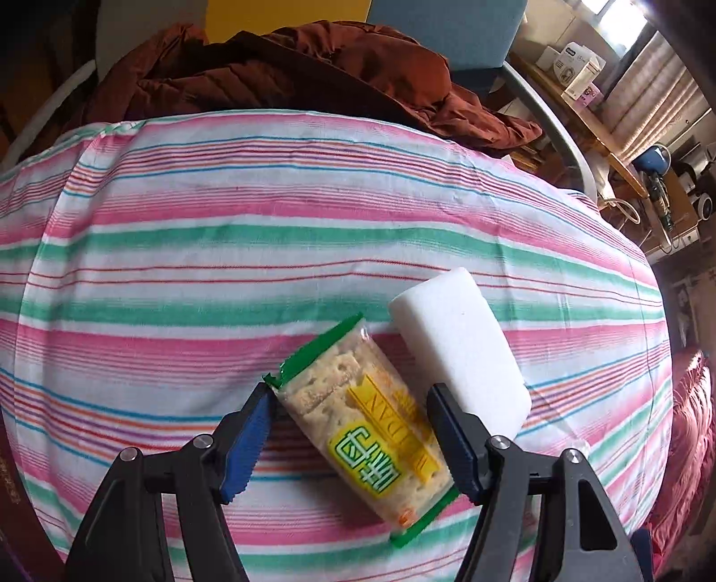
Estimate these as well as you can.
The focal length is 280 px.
camera to the spot at (523, 442) distance pls
Answer in millimeters. Write numbers in words.
Answer: One hundred forty-two millimetres.
please estimate depth for the spot at (220, 452)
Answer in millimeters. Write numbers in words.
Answer: Seventy millimetres.
Depth reading at the spot at (430, 527), in millimeters? Write numbers in words.
Answer: One hundred sixteen millimetres.
Estimate the real-world distance between the spot at (432, 357) and the spot at (523, 442). Answer in millimeters. Write numbers in words.
Answer: One hundred eight millimetres.
Can you tell how far the spot at (432, 357) is from the camera, in millimeters? Write numbers in words.
Answer: One hundred thirteen millimetres.
Is the spot at (155, 255) less than 300 millimetres away from where the picture was taken?
Answer: Yes.
please estimate depth for the spot at (559, 447)
Answer in millimeters. Write numbers in words.
Answer: One hundred forty-six millimetres.
Along the viewing direction, how far away is the spot at (448, 213), in millimeters? Write numbers in words.
Answer: One hundred seventy-one millimetres.
